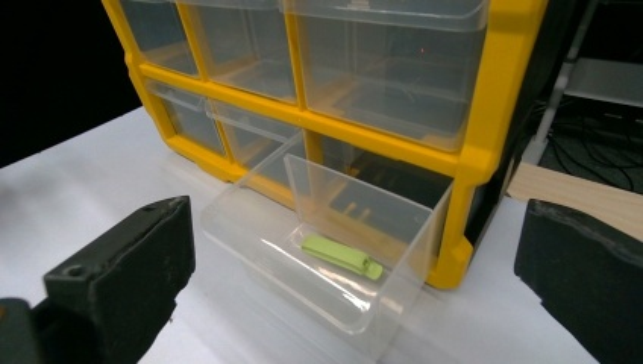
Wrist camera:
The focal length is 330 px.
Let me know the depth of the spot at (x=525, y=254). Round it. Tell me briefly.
About 3 inches.

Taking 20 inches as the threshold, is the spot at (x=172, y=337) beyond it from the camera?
No

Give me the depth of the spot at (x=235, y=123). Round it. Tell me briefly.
It's roughly 12 inches from the lens.

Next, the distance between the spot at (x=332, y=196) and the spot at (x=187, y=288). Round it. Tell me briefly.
It's about 6 inches.

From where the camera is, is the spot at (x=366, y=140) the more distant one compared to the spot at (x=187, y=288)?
No

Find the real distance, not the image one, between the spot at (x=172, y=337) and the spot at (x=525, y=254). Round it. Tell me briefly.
I'd say 10 inches.

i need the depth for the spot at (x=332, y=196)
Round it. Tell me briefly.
Roughly 9 inches from the viewpoint.

